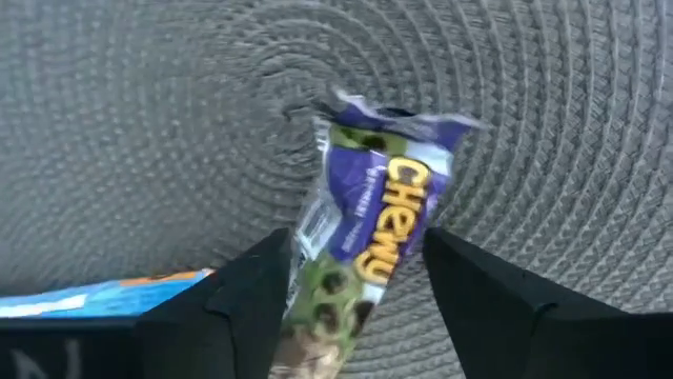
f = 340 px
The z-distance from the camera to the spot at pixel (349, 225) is 8.8cm.
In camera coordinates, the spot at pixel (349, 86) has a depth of 10.0cm.
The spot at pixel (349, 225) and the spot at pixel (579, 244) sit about 7.3cm from each other.
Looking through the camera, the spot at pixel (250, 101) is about 10.6cm away.
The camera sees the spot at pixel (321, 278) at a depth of 9.2cm.
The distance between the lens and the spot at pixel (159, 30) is 10.3cm.
